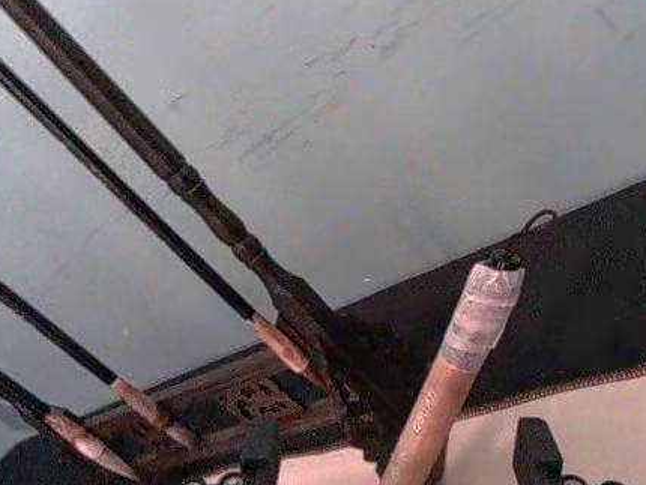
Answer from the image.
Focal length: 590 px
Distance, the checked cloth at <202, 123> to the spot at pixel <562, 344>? Not visible
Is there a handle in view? Yes
